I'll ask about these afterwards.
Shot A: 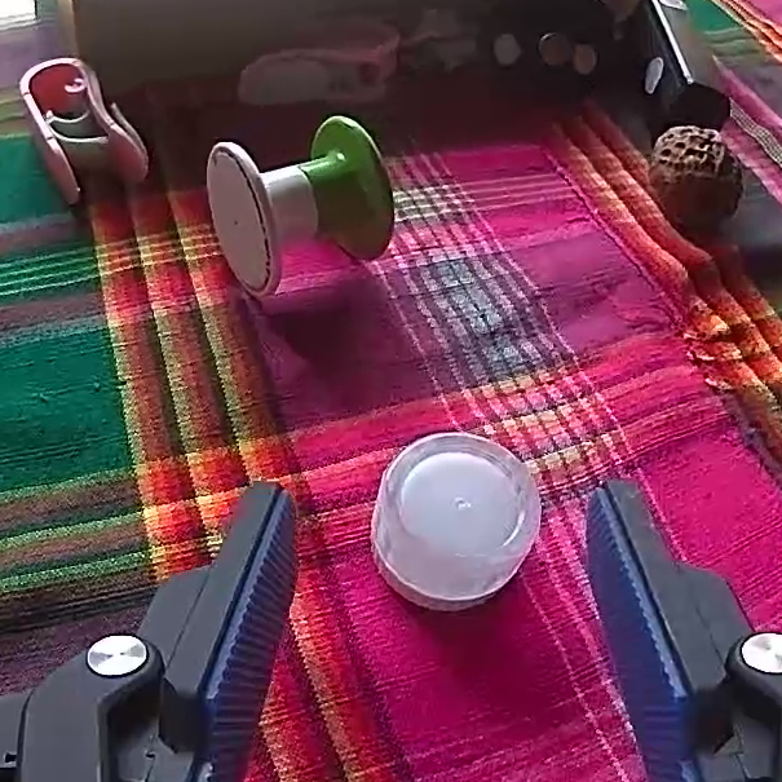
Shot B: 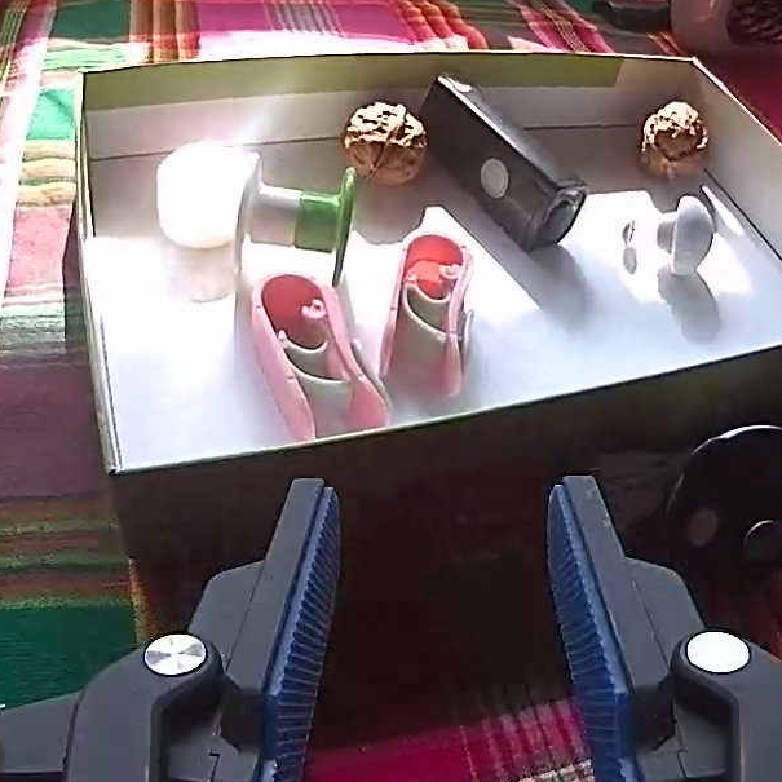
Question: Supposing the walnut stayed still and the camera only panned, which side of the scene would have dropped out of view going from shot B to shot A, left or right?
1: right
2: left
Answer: 1

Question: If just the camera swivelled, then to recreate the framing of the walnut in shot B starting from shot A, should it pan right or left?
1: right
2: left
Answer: 1

